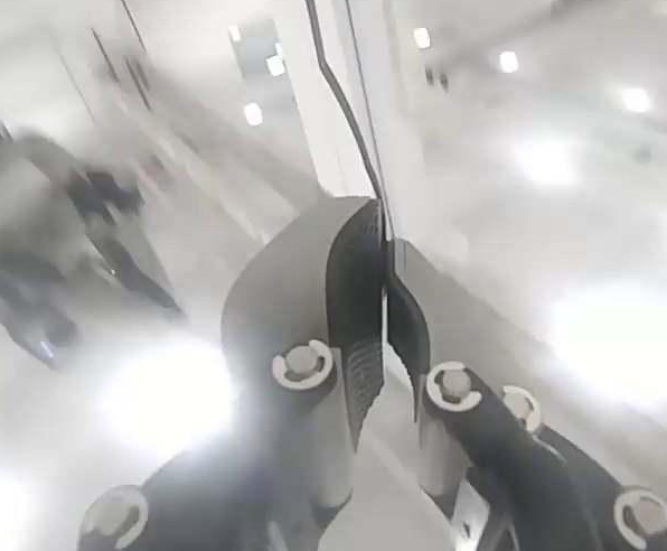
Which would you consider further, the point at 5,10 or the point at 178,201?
the point at 178,201

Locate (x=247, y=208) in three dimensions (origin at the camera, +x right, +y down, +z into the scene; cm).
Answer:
(-115.8, -91.2, 743.2)

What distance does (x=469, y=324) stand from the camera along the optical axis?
10.1 cm

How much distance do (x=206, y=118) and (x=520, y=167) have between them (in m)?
4.283

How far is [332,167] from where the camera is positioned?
5.726 meters

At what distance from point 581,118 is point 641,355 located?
6.831 feet

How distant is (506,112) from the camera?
4.991 m

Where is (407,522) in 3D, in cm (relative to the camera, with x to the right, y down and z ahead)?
(68.1, 225.9, 492.7)

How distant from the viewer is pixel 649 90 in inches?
163.87

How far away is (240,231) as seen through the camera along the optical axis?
7603 millimetres

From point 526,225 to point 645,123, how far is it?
1.391m

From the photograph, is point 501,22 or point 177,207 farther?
point 177,207

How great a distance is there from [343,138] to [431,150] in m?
1.056

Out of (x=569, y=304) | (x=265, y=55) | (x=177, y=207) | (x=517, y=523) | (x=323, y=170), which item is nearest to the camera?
(x=517, y=523)

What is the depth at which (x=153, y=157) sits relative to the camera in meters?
7.606

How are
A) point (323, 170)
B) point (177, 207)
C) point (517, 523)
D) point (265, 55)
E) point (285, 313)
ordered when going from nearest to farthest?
point (517, 523)
point (285, 313)
point (323, 170)
point (265, 55)
point (177, 207)

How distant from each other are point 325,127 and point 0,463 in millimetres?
4516

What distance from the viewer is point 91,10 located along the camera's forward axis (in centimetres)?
629.2

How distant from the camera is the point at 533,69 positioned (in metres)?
4.915

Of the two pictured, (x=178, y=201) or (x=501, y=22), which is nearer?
(x=501, y=22)

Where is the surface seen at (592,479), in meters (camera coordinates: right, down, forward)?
(0.038, 0.030, 0.077)

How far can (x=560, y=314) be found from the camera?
4.828m

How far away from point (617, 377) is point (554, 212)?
155.0cm
